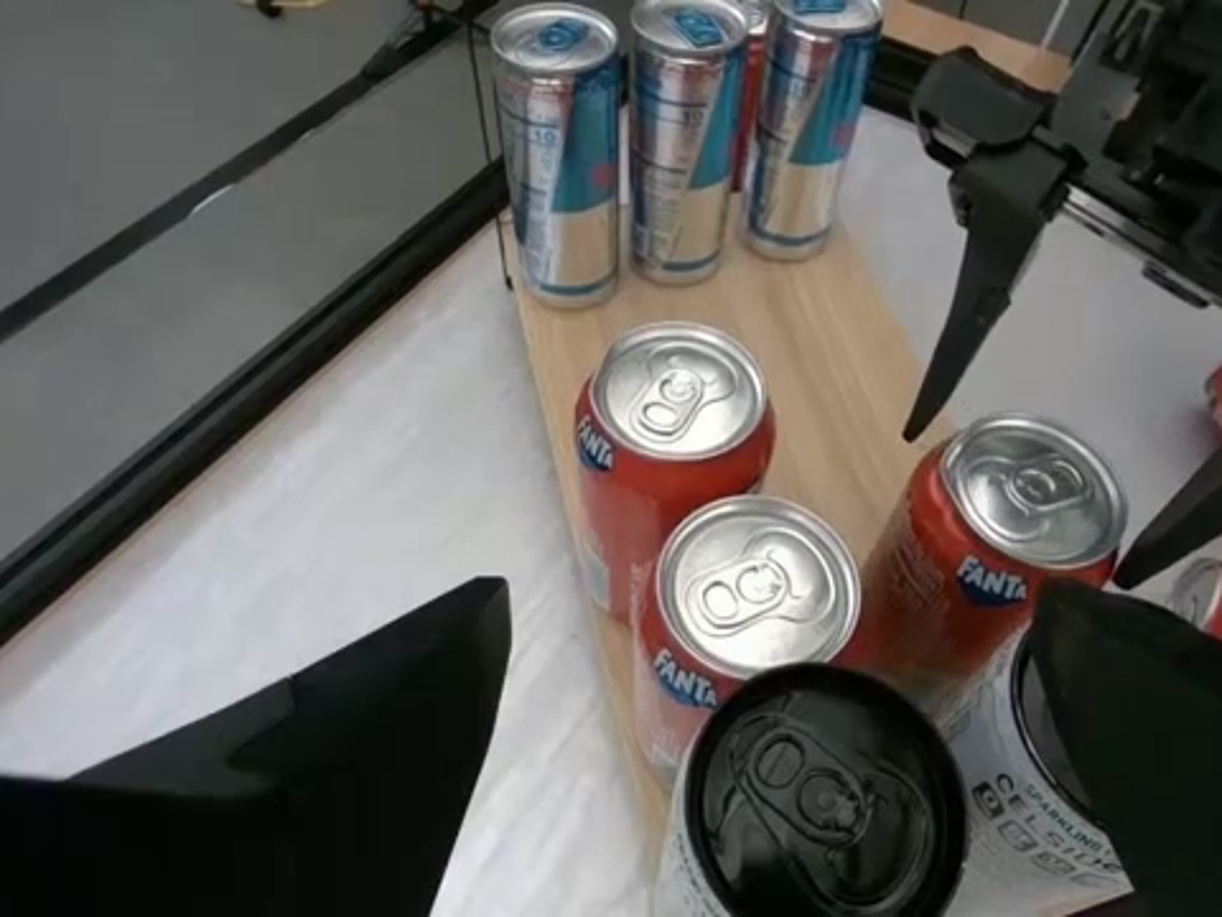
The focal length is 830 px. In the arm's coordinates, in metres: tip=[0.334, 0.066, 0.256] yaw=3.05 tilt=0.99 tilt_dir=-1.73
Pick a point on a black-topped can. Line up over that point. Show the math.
Black-topped can: at (815, 831)
Going straight down, the gripper lands at: (714, 754)
Error right in the picture ~ 0.019 m
Error up in the picture ~ -0.013 m
Picture right, in the arm's axes = (cos(yaw), sin(yaw)) = (cos(3.05), sin(3.05)) = (-0.996, 0.091)
Picture up, in the arm's axes = (-sin(yaw), cos(yaw)) = (-0.091, -0.996)
Move = error right * picture right + error up * picture up = 0.019 * (-0.996, 0.091) + (-0.013) * (-0.091, -0.996) = (-0.018, 0.015) m
Goal = tip + move = (0.334, 0.066) + (-0.018, 0.015) = (0.316, 0.081) m
Distance to move = sqrt((-0.018)**2 + 0.015**2) = 0.023 m
Lined up before moving (within 0.02 m)? 0.023 >= 0.02, so no
